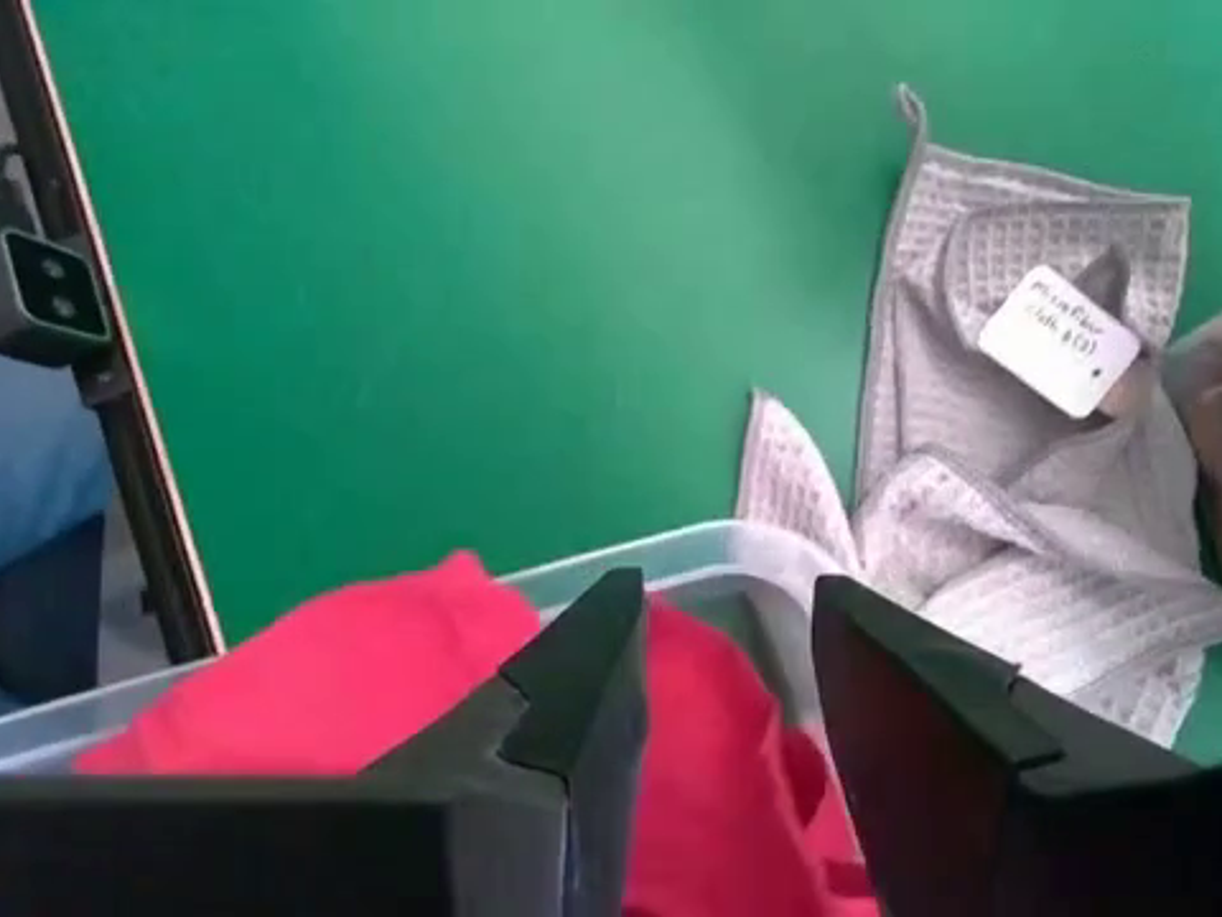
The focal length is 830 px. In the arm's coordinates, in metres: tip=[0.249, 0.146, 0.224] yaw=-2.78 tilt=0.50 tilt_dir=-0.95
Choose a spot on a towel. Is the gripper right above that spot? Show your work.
Towel: at (1017, 526)
Going straight down, the gripper lands at: (752, 576)
Offset right in the image ~ 0.090 m
Offset up in the image ~ 0.017 m
Image right, in the arm's axes = (cos(yaw), sin(yaw)) = (cos(-2.78), sin(-2.78)) = (-0.935, -0.354)
Image up, in the arm's axes = (-sin(yaw), cos(yaw)) = (0.354, -0.935)
Move = offset right * image right + offset up * image up = 0.090 * (-0.935, -0.354) + 0.017 * (0.354, -0.935) = (-0.078, -0.048) m
Target = tip + move = (0.249, 0.146) + (-0.078, -0.048) = (0.171, 0.098) m
Distance to move = sqrt((-0.078)**2 + (-0.048)**2) = 0.092 m
Lined up (within 0.02 m)? 0.092 >= 0.02, so no
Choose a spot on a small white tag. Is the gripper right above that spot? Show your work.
Small white tag: at (1052, 334)
Going straight down, the gripper lands at: (752, 576)
Offset right in the image ~ 0.107 m
Offset up in the image ~ 0.085 m
Image right, in the arm's axes = (cos(yaw), sin(yaw)) = (cos(-2.78), sin(-2.78)) = (-0.935, -0.354)
Image up, in the arm's axes = (-sin(yaw), cos(yaw)) = (0.354, -0.935)
Move = offset right * image right + offset up * image up = 0.107 * (-0.935, -0.354) + 0.085 * (0.354, -0.935) = (-0.070, -0.117) m
Target = tip + move = (0.249, 0.146) + (-0.070, -0.117) = (0.179, 0.029) m
Distance to move = sqrt((-0.070)**2 + (-0.117)**2) = 0.136 m
Lined up (within 0.02 m)? 0.136 >= 0.02, so no
